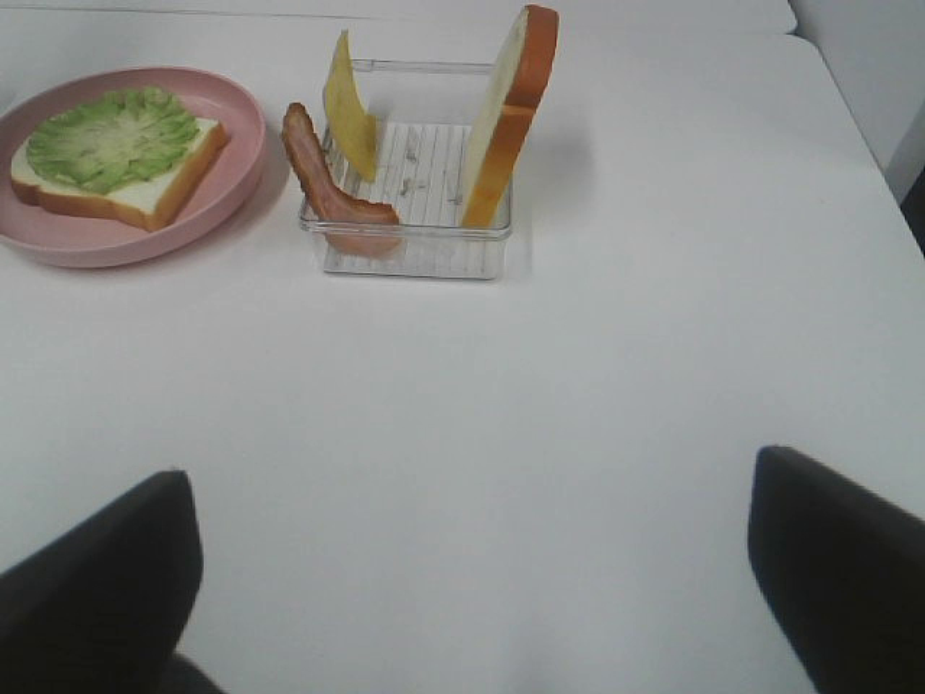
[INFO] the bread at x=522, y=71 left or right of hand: Right.
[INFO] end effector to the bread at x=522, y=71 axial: 33.7 centimeters.
